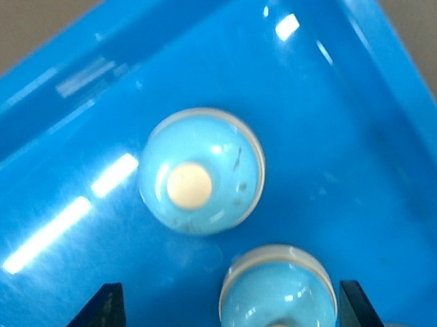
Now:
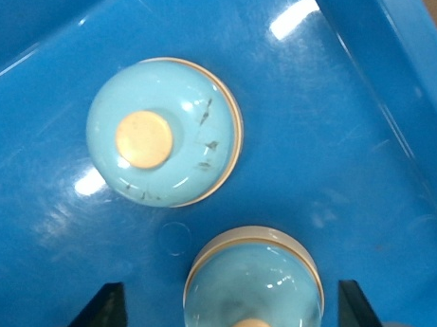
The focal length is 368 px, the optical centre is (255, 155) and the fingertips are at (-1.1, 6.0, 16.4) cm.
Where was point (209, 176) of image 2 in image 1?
[240, 210]
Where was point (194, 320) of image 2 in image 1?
out of view
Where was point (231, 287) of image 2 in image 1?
[260, 299]
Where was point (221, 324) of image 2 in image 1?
out of view
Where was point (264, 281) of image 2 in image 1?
[286, 294]
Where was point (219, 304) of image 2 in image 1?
[251, 314]
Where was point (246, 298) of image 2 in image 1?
[273, 308]
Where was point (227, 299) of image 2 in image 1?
[257, 310]
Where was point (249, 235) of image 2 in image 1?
[273, 254]
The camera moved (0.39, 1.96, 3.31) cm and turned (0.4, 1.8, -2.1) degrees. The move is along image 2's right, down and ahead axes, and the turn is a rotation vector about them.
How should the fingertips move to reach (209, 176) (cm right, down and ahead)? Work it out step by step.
In image 1: (240, 210)
Lens distortion: small
With the camera's turn undone = (240, 210) rotated by (-0.4, -1.8, 2.1) degrees = (226, 212)
Parallax in y = 212 - 176 = 36 px
Pixels from centre = 212 - 155 = 57 px
Depth = (focal length × move down - pixels from centre × move ahead) / parallax = (368 × 1.96 - 57 × 3.31) / 36 = (721.28 - 188.67) / 36 = 532.61 / 36 = 14.8 cm
Right of the camera = (x - centre x) × depth / focal length = (209 - 255) × 14.8 / 368 = -1.9 cm
Down from the camera = (y - centre y) × depth / focal length = (176 - 155) × 14.8 / 368 = 0.8 cm
Offset = (right, down, depth) - fingertips = (-1.9, 0.8, 14.8) - (-1.1, 6.0, 16.4) = (-0.8, -5.2, -1.6) cm
Between the fingers? no
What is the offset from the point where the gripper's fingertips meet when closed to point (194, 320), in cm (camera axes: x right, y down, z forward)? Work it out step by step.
In image 1: out of view, so can't triangulate
Estimated depth ≈ 15.1 cm
Right of the camera = (x - centre x) × depth / focal length = (194 - 255) × 15.1 / 368 = -2.5 cm
Down from the camera = (y - centre y) × depth / focal length = (320 - 155) × 15.1 / 368 = 6.8 cm
Offset = (right, down, depth) - fingertips = (-2.5, 6.8, 15.1) - (-1.1, 6.0, 16.4) = (-1.4, 0.8, -1.3) cm
Between the fingers? yes
